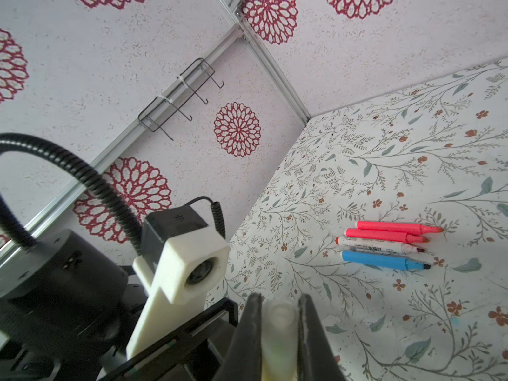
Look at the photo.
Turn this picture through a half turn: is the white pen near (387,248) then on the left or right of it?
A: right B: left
B
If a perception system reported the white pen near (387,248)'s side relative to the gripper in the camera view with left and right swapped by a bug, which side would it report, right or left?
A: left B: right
A
